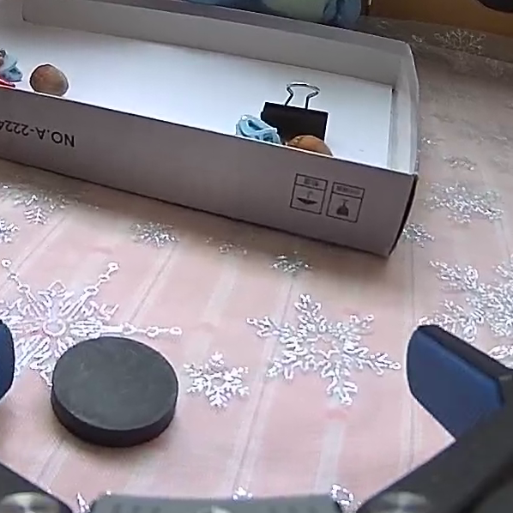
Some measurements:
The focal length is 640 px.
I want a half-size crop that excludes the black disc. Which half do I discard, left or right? left
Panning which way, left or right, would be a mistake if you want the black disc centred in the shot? right
